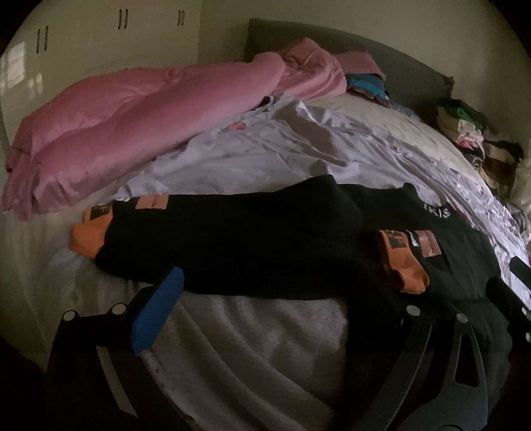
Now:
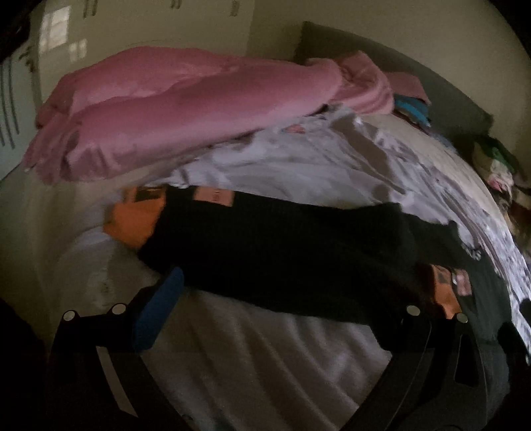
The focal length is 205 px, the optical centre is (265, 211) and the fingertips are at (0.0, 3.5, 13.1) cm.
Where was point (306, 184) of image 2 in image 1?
[238, 176]
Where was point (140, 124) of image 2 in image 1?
[88, 153]
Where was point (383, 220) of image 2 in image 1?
[313, 195]
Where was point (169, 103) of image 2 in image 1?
[110, 128]
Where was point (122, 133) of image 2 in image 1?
[74, 164]
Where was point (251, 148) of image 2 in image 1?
[186, 153]
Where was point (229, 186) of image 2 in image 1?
[166, 192]
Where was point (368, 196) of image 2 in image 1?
[304, 175]
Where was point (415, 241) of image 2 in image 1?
[358, 210]
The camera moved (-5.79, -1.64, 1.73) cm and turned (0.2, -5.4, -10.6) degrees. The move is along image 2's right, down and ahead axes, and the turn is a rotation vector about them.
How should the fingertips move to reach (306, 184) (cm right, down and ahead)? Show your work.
Same point in image 1: (238, 176)
Lens distortion: small
Without the rotation = (238, 176) rotated by (-0.2, 5.4, 10.6) degrees = (264, 174)
Shift in x = 264 - 306 = -42 px
Pixels from centre = 264 - 265 = -1 px
Depth = (focal length * move right - pixels from centre * move ahead) / shift = (205 * (-5.79) - (-1) * 1.73) / (-42) = (-1186.95 - (-1.73)) / (-42) = -1185.22 / (-42) = 28.2 cm
Right of the camera = (x - centre x) * depth / focal length = (306 - 265) * 28.2 / 205 = 5.6 cm
Down from the camera = (y - centre y) * depth / focal length = (184 - 211) * 28.2 / 205 = -3.7 cm
Offset = (right, down, depth) - fingertips = (5.6, -3.7, 28.2) - (0.0, 3.5, 13.1) = (5.6, -7.2, 15.1) cm
Would closing now pinch that exact spot? no
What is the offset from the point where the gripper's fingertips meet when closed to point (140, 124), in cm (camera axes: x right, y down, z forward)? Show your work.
Same point in image 1: (88, 153)
Lens distortion: too large to triangulate
Depth ≈ 21.1 cm
Right of the camera ≈ -16.1 cm
Down from the camera ≈ -11.2 cm
Offset = (right, down, depth) - fingertips = (-16.1, -11.2, 21.1) - (0.0, 3.5, 13.1) = (-16.1, -14.7, 8.0) cm
Would closing now pinch that exact spot? no
